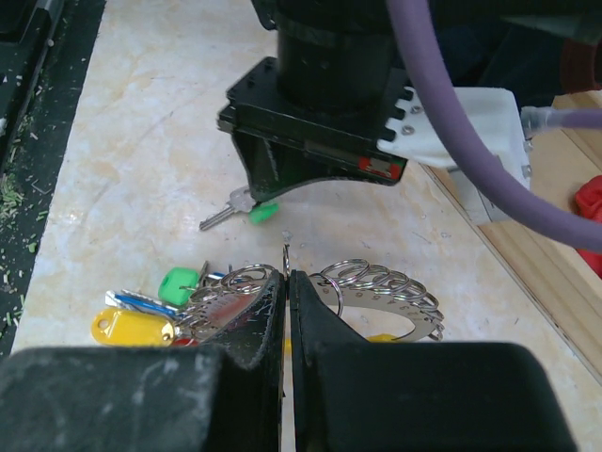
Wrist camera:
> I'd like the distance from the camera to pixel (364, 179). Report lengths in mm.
194 mm.
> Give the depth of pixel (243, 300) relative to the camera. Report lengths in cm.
17.3 cm.
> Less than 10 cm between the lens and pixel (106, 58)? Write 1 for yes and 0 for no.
0
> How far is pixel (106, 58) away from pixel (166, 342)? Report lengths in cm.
25.0 cm.
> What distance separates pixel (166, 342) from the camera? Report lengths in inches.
8.7 in.
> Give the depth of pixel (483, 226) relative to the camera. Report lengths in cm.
32.9 cm.
